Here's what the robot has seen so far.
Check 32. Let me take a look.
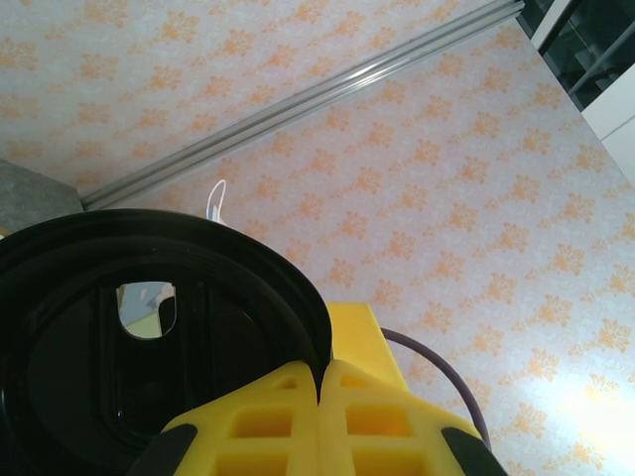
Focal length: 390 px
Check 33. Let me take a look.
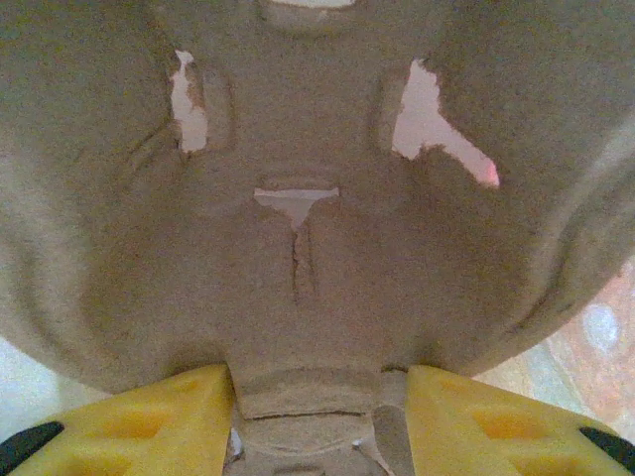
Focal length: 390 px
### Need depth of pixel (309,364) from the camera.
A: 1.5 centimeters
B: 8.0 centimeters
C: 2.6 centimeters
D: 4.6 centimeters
B

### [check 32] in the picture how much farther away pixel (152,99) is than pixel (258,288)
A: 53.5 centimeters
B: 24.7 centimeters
A

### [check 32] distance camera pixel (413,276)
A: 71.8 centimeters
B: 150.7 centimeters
A

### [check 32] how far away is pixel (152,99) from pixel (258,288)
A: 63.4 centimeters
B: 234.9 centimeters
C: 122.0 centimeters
A

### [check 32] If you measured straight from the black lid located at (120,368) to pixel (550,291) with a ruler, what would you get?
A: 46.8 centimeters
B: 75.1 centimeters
B

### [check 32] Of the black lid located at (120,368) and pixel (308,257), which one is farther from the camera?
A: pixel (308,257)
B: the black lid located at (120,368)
A

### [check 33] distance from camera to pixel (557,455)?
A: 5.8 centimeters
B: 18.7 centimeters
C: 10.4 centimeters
A

